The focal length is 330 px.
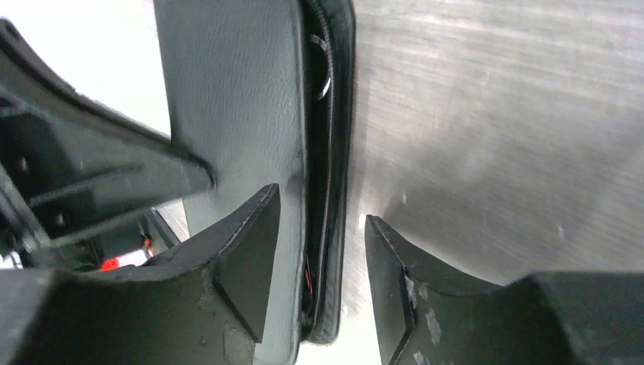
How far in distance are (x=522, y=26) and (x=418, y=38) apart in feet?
0.11

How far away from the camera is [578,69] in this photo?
8.8 cm

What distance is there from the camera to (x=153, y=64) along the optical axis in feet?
1.02

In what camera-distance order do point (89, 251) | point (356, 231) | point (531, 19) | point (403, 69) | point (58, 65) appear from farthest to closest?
point (58, 65) → point (89, 251) → point (356, 231) → point (403, 69) → point (531, 19)

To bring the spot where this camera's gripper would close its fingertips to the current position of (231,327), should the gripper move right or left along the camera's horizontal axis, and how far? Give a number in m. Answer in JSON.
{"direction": "left", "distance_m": 0.021}

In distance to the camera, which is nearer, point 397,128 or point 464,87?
point 464,87

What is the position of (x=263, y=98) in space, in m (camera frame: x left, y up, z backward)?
(0.027, 0.038, -0.147)

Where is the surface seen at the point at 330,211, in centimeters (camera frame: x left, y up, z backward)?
(-0.3, -1.3, -15.9)

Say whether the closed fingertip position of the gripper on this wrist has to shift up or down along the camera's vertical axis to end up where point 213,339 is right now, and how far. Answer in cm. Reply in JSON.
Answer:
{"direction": "down", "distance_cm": 1.7}

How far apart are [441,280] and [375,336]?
0.393ft

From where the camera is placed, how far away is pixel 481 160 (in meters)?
0.11

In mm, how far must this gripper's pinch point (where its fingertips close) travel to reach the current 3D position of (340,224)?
19

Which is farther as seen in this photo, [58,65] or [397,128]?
[58,65]

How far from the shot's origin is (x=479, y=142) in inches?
4.37

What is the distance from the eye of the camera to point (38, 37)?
21.16 inches

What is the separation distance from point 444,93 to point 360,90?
0.126 feet

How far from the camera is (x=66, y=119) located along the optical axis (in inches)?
5.72

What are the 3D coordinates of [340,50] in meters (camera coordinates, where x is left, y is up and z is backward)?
(-0.007, 0.054, -0.133)

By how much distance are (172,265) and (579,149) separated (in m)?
0.11

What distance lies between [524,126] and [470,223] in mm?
39

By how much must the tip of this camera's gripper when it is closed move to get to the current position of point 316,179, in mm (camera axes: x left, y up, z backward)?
(1, 19, -6)

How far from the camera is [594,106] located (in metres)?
0.09

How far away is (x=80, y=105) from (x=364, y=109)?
0.467ft

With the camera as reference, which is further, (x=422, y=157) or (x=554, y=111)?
(x=422, y=157)

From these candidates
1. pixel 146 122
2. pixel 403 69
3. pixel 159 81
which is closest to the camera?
pixel 403 69

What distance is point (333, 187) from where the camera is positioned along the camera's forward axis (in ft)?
0.51

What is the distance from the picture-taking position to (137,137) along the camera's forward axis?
6.69 inches
